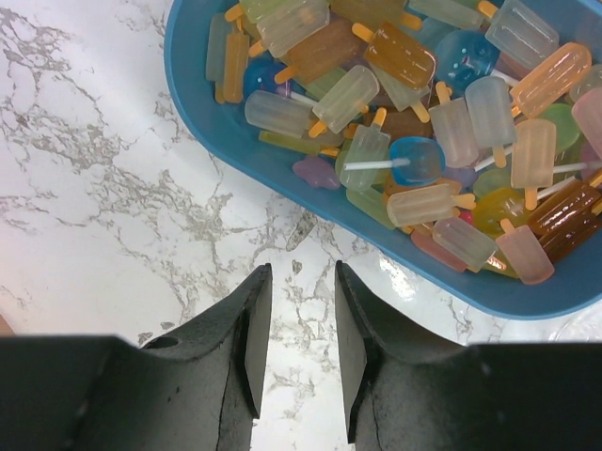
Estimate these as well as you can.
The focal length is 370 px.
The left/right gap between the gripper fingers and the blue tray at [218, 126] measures 3 centimeters to the left.
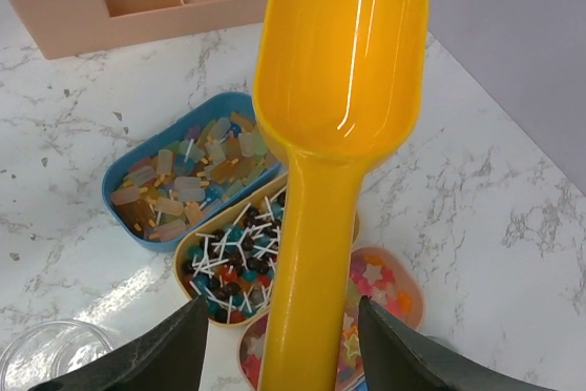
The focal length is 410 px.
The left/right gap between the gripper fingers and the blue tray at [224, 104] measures 6 centimeters to the left.
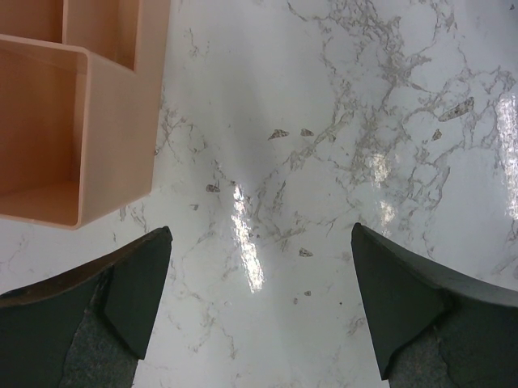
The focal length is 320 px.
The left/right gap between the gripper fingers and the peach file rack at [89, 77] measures 8 centimeters to the left.
